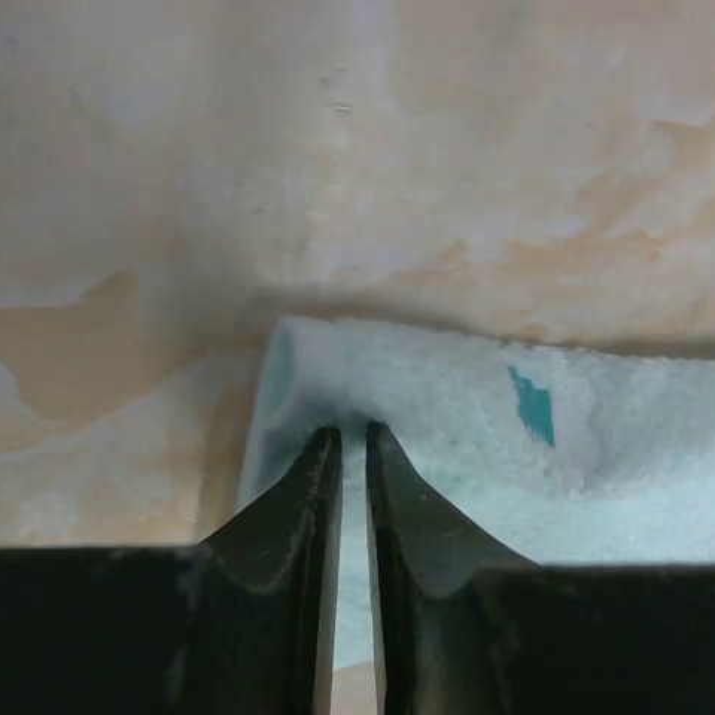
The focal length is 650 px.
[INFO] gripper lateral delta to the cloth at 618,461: 3.4 in to the right
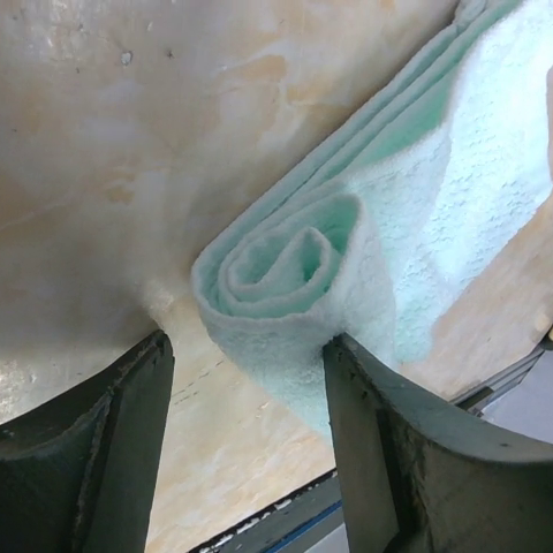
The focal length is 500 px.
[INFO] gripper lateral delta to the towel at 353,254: 1.1 in to the right
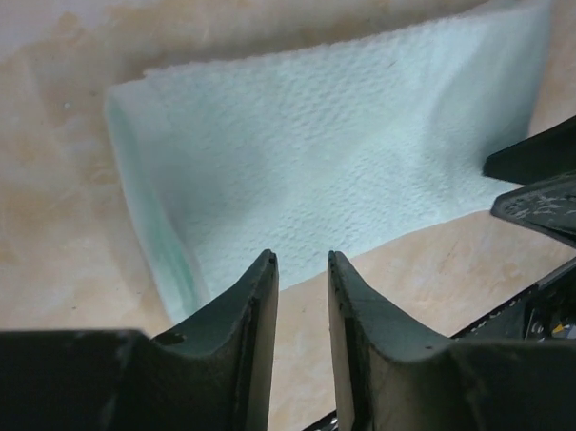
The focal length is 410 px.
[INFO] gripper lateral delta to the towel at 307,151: 0.1 in to the right
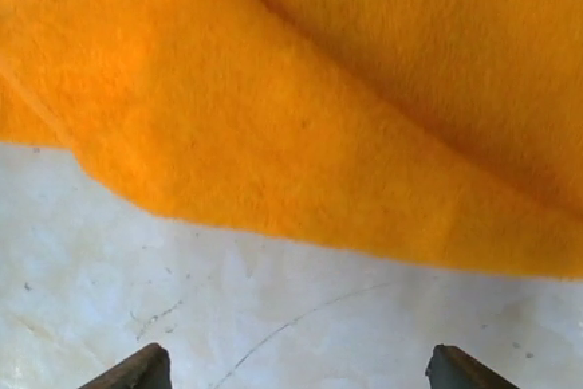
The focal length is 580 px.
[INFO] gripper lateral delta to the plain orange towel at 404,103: 1.2 in to the right
